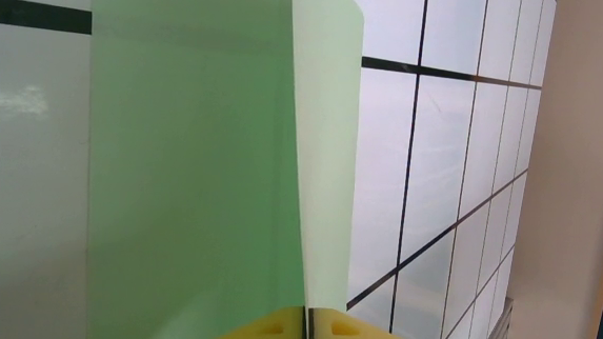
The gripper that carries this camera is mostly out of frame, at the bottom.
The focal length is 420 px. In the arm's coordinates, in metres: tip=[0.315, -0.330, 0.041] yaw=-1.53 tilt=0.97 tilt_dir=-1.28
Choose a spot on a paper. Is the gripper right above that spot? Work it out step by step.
Paper: pixel (200, 186)
Going straight down, the gripper lands at: (216, 289)
Error right in the image ≈ -0.003 m
Error up in the image ≈ 0.029 m
Image right, in the arm's axes = (cos(yaw), sin(yaw)) = (cos(-1.53), sin(-1.53)) = (0.041, -0.999)
Image up, in the arm's axes = (-sin(yaw), cos(yaw)) = (0.999, 0.041)
Move = error right · image right + error up · image up = -0.003 · (0.041, -0.999) + 0.029 · (0.999, 0.041) = (0.029, 0.004) m
New position = tip + move = (0.315, -0.330) + (0.029, 0.004) = (0.344, -0.326) m
Length of the move = √(0.029² + 0.004²) = 0.029 m
Lined up (within 0.02 m)? 0.029 ≥ 0.02, so no
